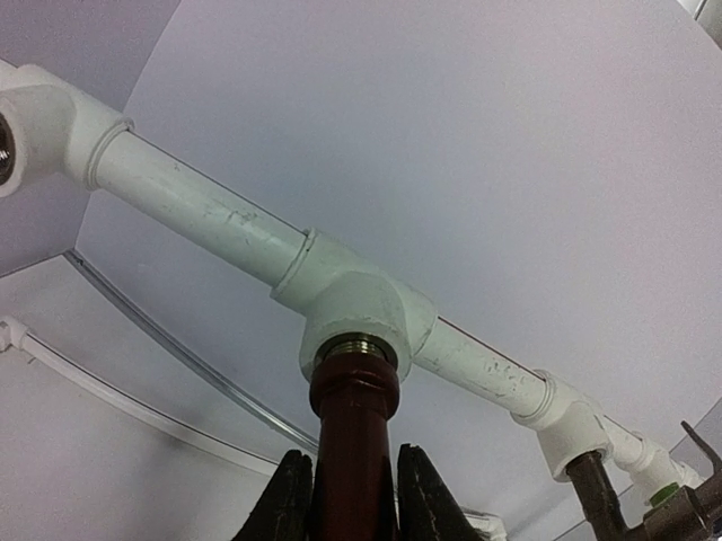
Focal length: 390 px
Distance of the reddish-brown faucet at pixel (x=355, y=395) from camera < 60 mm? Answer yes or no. No
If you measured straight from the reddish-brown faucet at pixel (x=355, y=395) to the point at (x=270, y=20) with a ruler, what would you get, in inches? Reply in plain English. The distance from the reddish-brown faucet at pixel (x=355, y=395) to the point at (x=270, y=20) is 20.9 in.
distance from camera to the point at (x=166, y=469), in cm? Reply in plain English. The range from the camera to the point at (x=166, y=469) is 40.2 cm.
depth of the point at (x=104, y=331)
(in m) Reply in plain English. Relative to the camera, the point at (x=104, y=331) sits at a depth of 0.515 m.
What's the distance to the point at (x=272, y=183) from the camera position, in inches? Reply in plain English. Relative to the camera, the point at (x=272, y=183) sits at a depth of 20.4 in.
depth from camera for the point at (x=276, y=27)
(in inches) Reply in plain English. Measured from the camera, the point at (x=276, y=27) is 17.9 in away.
